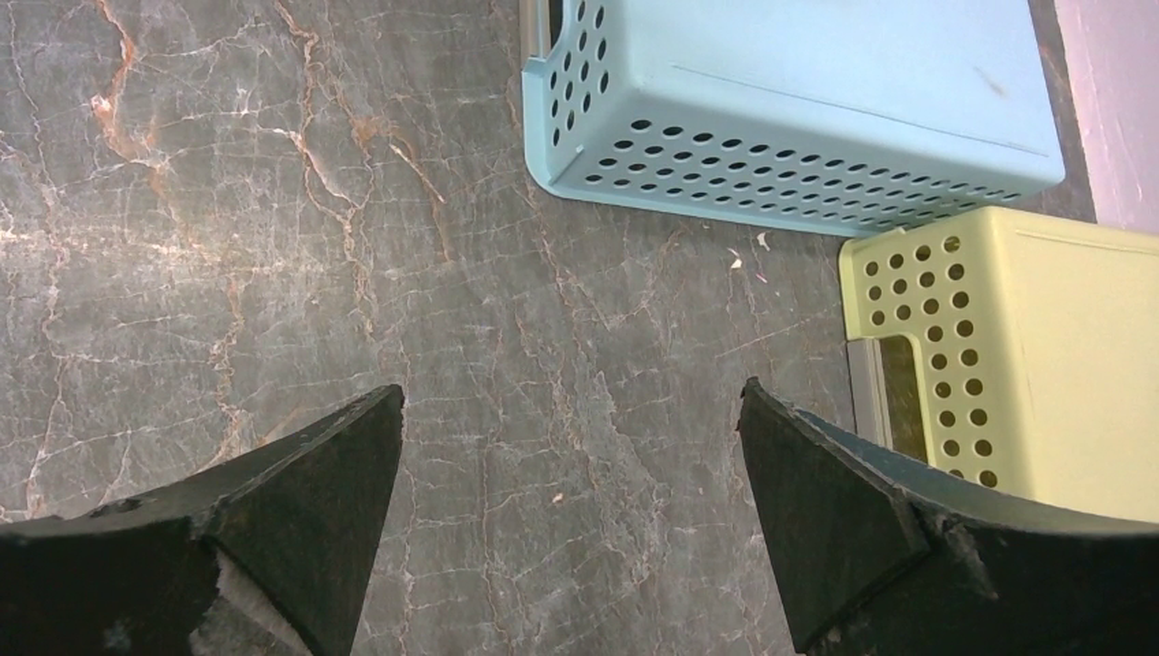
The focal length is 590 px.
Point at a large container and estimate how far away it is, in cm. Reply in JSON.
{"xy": [798, 115], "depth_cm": 24.2}
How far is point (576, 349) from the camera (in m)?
0.275
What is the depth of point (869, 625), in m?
0.084
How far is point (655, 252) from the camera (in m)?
0.303
